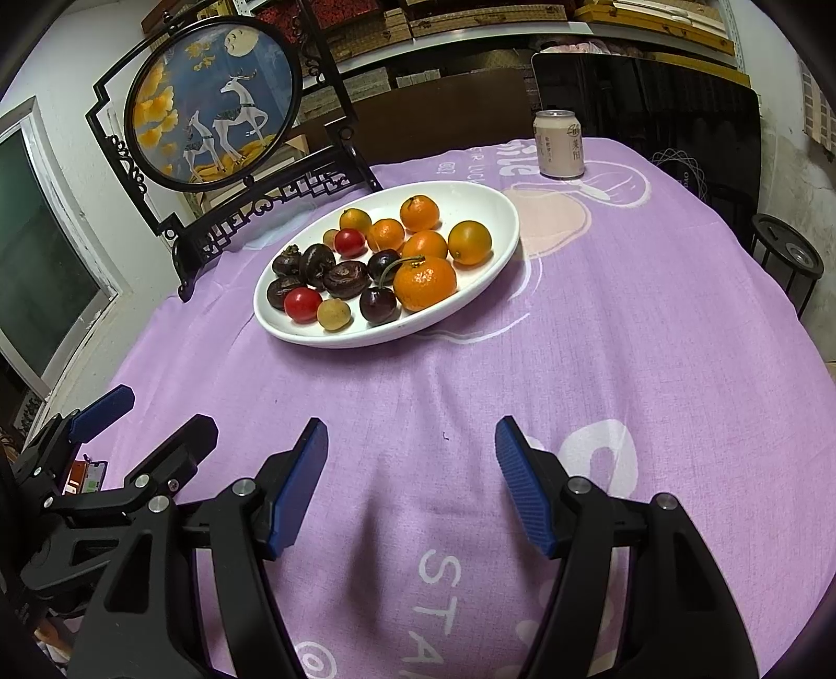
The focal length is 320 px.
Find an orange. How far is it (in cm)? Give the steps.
Location: (422, 283)
Endpoints: (394, 292), (454, 272)
Size in pixels = √((454 − 394)² + (292 − 272)²) = 63 px
Actual size ≈ 4.4 cm
Depth = focal length × actual size ÷ size in pixels = 320 × 4.4 ÷ 63 = 22.3 cm
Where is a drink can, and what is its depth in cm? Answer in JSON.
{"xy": [558, 140], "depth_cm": 31.3}
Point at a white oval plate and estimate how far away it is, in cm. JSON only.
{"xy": [460, 201], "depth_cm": 32.5}
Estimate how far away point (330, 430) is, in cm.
19.7
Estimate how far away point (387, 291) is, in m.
0.228
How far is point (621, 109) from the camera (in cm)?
159.8
